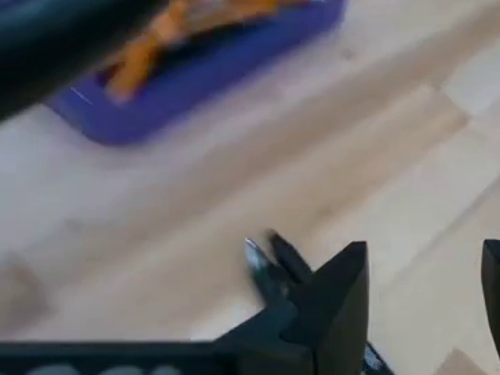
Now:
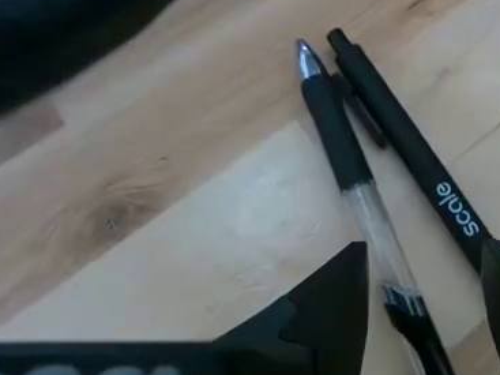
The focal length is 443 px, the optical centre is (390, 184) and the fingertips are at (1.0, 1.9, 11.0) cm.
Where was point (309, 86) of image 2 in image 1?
[258, 273]
